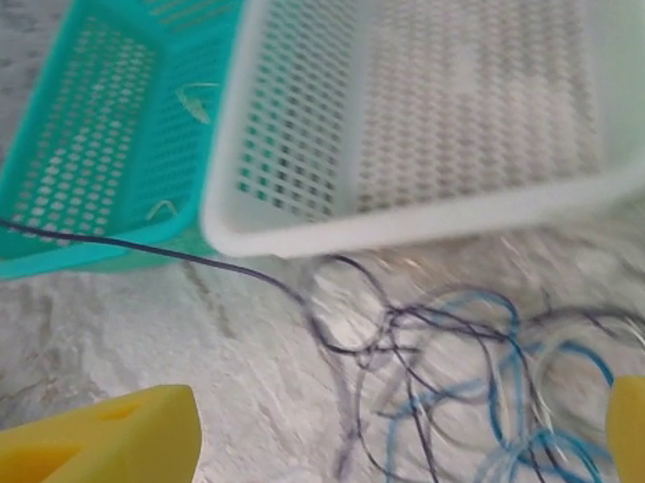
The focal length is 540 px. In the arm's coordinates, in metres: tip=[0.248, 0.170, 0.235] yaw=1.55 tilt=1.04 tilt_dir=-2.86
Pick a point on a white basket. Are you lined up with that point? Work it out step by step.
White basket: pixel (457, 58)
Where the gripper would land if lowered vertically: (607, 470)
Offset right in the picture ≈ -0.051 m
Offset up in the picture ≈ 0.286 m
Picture right, in the arm's axes = (cos(yaw), sin(yaw)) = (cos(1.55), sin(1.55)) = (0.021, 1.000)
Picture up, in the arm's axes = (-sin(yaw), cos(yaw)) = (-1.000, 0.021)
Move = offset right × picture right + offset up × picture up = -0.051 × (0.021, 1.000) + 0.286 × (-1.000, 0.021) = (-0.287, -0.045) m
Target = tip + move = (0.248, 0.170) + (-0.287, -0.045) = (-0.039, 0.125) m
Length of the move = √((-0.287)² + (-0.045)²) = 0.291 m
Lined up (within 0.02 m)? 0.291 ≥ 0.02, so no
